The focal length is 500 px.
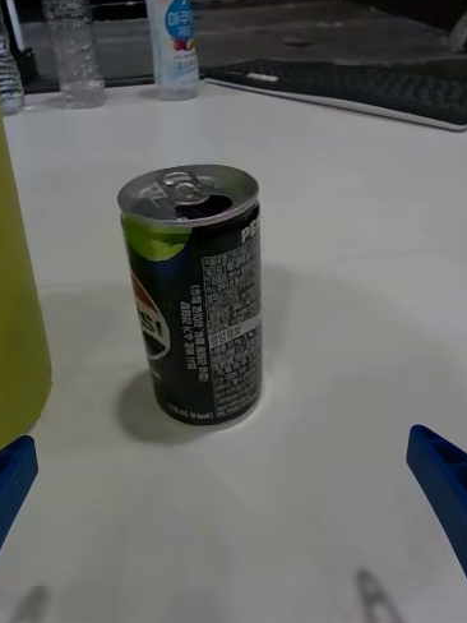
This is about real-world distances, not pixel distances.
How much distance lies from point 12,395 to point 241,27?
594.4 centimetres

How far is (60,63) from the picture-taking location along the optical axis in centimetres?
67.2

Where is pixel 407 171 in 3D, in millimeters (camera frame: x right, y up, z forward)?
(160, 129, 463)

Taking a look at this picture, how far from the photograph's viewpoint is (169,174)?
20.2 centimetres

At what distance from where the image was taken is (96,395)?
0.248m

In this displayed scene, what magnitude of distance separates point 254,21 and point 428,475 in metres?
6.080

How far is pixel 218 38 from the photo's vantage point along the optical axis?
16.534ft

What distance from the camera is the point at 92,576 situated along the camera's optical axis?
0.177 m

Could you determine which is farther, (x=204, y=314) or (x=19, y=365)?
(x=19, y=365)

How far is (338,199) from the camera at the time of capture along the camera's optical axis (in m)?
0.418

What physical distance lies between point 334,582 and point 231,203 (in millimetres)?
136

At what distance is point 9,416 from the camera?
8.43 inches

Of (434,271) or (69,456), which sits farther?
(434,271)

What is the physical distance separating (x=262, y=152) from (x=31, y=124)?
1.112ft

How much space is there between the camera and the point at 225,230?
0.564ft

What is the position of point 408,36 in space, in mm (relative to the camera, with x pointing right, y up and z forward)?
(1750, 2748, 4964)

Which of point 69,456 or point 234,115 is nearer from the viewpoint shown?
point 69,456
